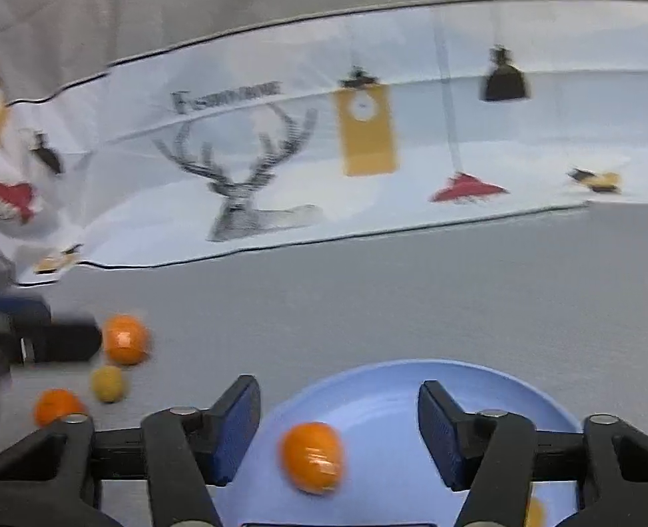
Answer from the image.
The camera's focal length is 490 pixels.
From the camera's point of view, which is nearer: the spot at (633,113) or the spot at (623,409)?
spot at (623,409)
Which of the spot at (459,457) and the spot at (410,208) is at the front, depth-wise?
spot at (459,457)
Given the spot at (117,235) and the spot at (138,455), return the one closer to the camera.
spot at (138,455)
How far is the spot at (623,409) to the spot at (282,306), in m? Number only.
0.272
